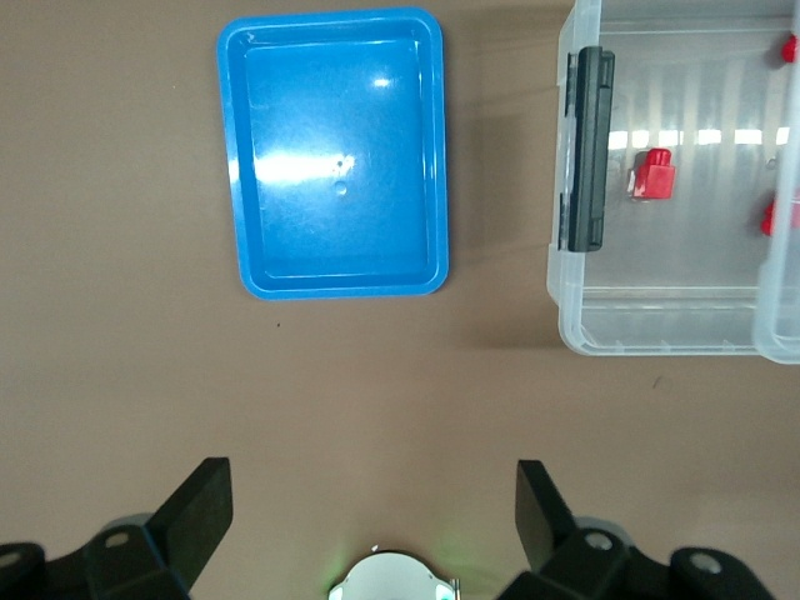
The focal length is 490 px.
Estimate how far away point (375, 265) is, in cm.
63.7
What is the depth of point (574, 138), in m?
0.44
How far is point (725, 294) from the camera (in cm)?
62.6
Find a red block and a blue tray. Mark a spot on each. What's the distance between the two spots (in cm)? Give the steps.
Red block: pixel (650, 174), depth ≈ 56.4 cm
Blue tray: pixel (334, 149), depth ≈ 60.7 cm
Difference in the image plane ≈ 37.9 cm
Depth difference = 60.7 − 56.4 = 4.3 cm
Straight-line distance = √(difference in the image plane² + depth difference²) = √(37.9² + 4.3²) = 38.1 cm
